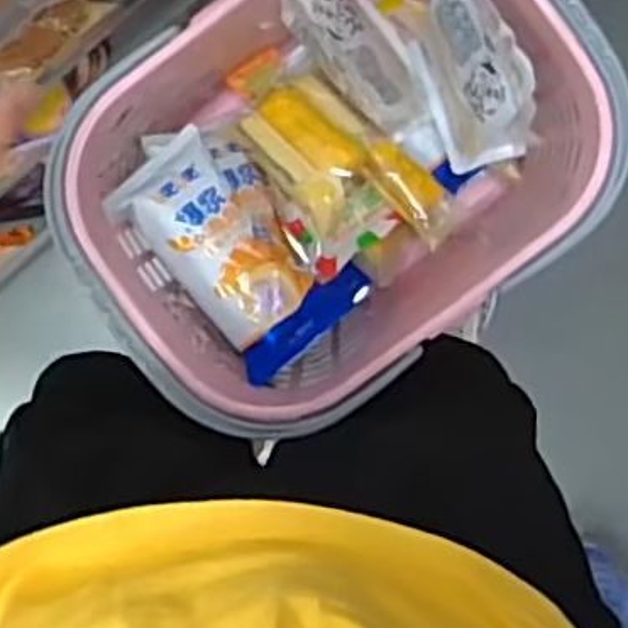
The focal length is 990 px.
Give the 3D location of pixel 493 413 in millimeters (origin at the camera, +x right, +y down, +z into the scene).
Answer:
(144, 79, 811)

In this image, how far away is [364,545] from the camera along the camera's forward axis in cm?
50.2

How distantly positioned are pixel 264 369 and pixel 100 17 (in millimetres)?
338

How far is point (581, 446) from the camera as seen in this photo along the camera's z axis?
1.805 m

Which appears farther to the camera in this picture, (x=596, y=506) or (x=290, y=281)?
(x=596, y=506)

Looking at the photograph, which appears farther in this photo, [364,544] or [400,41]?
[400,41]

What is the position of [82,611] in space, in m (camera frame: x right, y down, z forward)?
(-0.101, 0.128, 0.462)

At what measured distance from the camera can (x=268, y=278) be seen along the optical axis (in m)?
0.822

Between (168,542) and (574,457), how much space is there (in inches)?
55.69

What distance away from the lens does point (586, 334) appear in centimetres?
179.5

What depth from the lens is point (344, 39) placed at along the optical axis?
2.609ft

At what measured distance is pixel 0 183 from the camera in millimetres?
1107

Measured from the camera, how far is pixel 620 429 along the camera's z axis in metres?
1.767

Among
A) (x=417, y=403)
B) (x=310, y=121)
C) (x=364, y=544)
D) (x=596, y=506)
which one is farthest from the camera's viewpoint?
(x=596, y=506)

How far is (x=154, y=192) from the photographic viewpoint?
800mm

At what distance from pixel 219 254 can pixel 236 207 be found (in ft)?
0.135

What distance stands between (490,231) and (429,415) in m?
0.223

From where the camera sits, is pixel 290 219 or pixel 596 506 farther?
pixel 596 506

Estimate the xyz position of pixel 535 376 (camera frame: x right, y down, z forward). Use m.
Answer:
(0.406, 0.112, 1.841)

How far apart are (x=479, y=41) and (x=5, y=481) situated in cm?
47.8

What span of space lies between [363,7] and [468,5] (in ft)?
0.541

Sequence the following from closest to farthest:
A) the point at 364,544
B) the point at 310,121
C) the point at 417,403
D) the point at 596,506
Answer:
the point at 364,544, the point at 417,403, the point at 310,121, the point at 596,506

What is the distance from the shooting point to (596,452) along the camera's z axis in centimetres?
178.8
